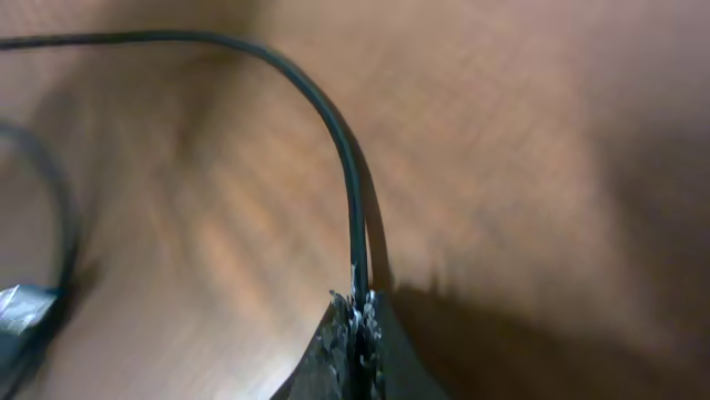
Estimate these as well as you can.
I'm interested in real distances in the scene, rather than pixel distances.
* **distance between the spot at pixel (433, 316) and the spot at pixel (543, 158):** 2.1in
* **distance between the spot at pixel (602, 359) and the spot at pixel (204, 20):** 7.7in
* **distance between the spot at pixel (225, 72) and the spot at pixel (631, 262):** 6.0in
